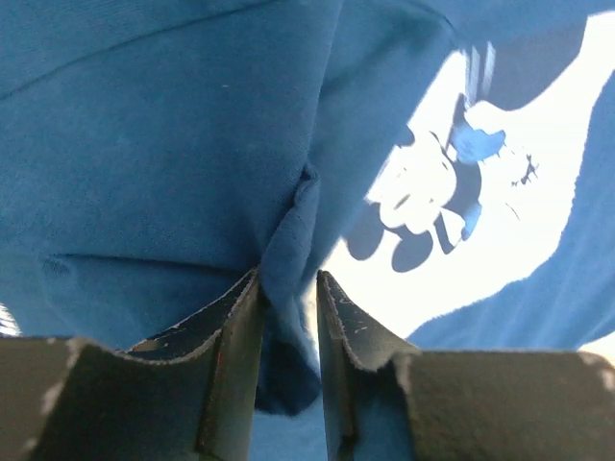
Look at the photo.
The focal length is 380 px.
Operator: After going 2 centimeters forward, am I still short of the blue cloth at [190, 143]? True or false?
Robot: true
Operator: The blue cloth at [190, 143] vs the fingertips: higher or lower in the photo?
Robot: higher
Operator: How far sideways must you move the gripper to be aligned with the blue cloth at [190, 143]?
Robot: left by 3.8 centimeters
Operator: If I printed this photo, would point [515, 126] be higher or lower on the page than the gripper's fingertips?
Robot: higher
